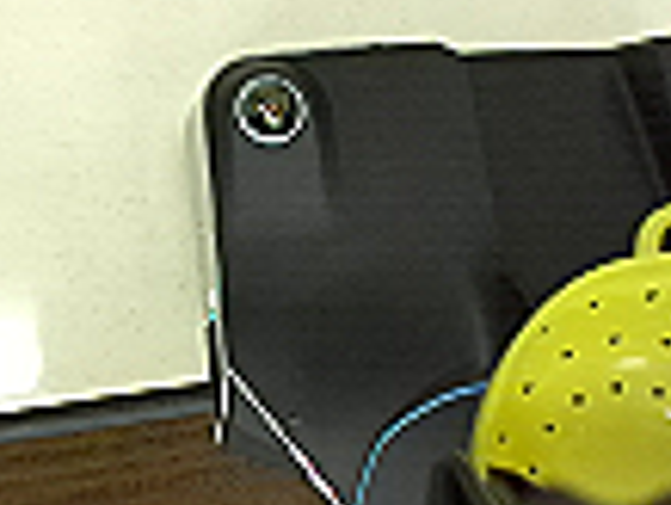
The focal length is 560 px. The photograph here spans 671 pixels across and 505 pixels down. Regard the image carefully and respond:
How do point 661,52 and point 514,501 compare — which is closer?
point 514,501

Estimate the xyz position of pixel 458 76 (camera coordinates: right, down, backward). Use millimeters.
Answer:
(107, -152, -475)

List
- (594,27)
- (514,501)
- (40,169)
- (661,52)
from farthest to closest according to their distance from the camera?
(594,27) > (40,169) > (661,52) > (514,501)

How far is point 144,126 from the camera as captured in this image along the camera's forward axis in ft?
2.358

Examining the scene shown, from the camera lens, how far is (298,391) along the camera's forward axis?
16.45 inches

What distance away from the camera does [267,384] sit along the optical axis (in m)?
0.418

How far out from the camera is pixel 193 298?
706mm

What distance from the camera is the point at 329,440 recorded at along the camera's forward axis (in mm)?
411

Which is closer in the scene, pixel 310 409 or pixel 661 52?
pixel 310 409

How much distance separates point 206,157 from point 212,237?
0.063 metres

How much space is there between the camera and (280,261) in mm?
436

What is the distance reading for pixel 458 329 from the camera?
1.416ft

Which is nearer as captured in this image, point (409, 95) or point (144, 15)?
point (409, 95)

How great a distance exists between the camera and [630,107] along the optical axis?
20.95 inches

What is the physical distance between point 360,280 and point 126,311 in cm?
38.0

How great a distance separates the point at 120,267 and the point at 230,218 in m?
0.324

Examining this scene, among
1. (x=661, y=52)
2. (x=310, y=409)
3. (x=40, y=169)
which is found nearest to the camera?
(x=310, y=409)

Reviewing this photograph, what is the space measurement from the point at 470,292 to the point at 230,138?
0.225m

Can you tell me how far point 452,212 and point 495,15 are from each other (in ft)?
1.607

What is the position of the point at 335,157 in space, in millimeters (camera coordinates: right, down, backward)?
(0, -78, -454)

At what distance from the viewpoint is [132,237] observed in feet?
2.316

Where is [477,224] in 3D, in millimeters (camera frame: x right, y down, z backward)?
(116, -23, -452)

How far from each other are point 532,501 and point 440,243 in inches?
12.72
